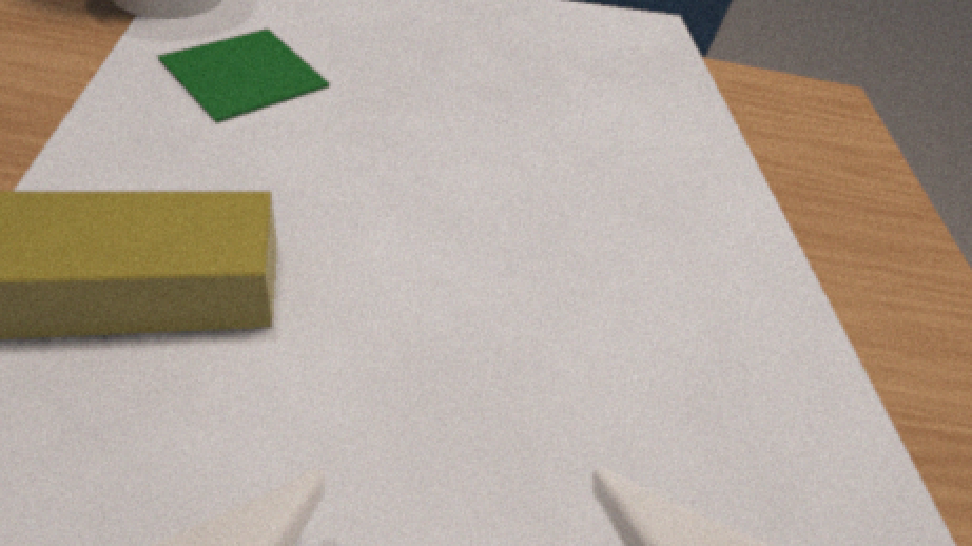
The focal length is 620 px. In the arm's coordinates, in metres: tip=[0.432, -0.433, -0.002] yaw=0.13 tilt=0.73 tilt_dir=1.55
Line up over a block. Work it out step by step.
Block: at (123, 262)
Spot straight below the gripper: (442, 530)
Offset right in the image ≈ -0.093 m
Offset up in the image ≈ 0.059 m
Image right, in the arm's axes = (cos(yaw), sin(yaw)) = (cos(0.13), sin(0.13)) = (0.992, 0.130)
Image up, in the arm's axes = (-sin(yaw), cos(yaw)) = (-0.130, 0.992)
Move = offset right × image right + offset up × image up = -0.093 × (0.992, 0.130) + 0.059 × (-0.130, 0.992) = (-0.100, 0.046) m
Goal = tip + move = (0.432, -0.433) + (-0.100, 0.046) = (0.332, -0.387) m
Length of the move = √((-0.100)² + 0.046²) = 0.110 m
Lined up before moving (within 0.02 m)? 0.110 ≥ 0.02, so no
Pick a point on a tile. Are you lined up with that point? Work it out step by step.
Tile: at (243, 74)
Spot straight below the gripper: (442, 530)
Offset right in the image ≈ -0.095 m
Offset up in the image ≈ 0.193 m
Image right, in the arm's axes = (cos(yaw), sin(yaw)) = (cos(0.13), sin(0.13)) = (0.992, 0.130)
Image up, in the arm's axes = (-sin(yaw), cos(yaw)) = (-0.130, 0.992)
Move = offset right × image right + offset up × image up = -0.095 × (0.992, 0.130) + 0.193 × (-0.130, 0.992) = (-0.119, 0.179) m
Goal = tip + move = (0.432, -0.433) + (-0.119, 0.179) = (0.313, -0.254) m
Length of the move = √((-0.119)² + 0.179²) = 0.215 m
Lined up (within 0.02 m)? 0.215 ≥ 0.02, so no
